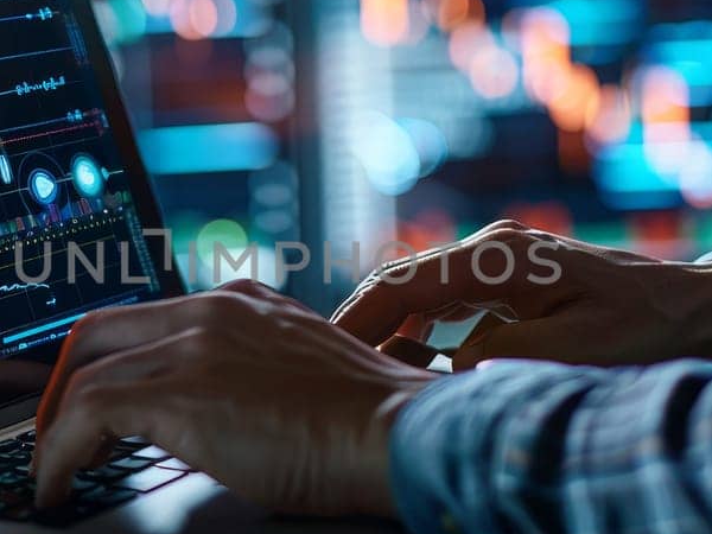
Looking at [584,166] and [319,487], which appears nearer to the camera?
[319,487]

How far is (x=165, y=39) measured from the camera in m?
3.13

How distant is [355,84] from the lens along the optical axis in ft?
10.1

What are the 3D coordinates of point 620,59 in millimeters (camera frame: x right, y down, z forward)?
(581, -457, 3258)

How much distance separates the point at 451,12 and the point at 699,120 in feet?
1.98

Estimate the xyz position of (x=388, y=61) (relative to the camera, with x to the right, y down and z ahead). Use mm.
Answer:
(69, -444, 3155)

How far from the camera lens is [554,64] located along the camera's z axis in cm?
324

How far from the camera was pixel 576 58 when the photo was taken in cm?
325

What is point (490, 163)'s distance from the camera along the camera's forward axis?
3312 millimetres

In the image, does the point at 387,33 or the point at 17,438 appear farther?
the point at 387,33

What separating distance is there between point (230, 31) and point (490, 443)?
2581 millimetres

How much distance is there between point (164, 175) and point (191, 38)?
31 cm

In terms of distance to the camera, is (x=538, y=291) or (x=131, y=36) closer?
(x=538, y=291)

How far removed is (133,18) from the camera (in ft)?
10.3

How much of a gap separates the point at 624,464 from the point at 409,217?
2735 millimetres

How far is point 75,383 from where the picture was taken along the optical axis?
2.09ft

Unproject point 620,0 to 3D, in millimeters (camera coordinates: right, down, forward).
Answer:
(583, -590, 3269)

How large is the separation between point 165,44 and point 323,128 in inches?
16.4

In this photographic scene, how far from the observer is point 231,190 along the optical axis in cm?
319

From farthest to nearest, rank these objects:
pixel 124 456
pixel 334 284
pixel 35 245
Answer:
1. pixel 334 284
2. pixel 35 245
3. pixel 124 456

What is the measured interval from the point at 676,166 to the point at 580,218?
241 mm

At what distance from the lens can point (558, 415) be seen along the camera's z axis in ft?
1.84

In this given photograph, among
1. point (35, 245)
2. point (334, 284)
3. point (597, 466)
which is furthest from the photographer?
point (334, 284)
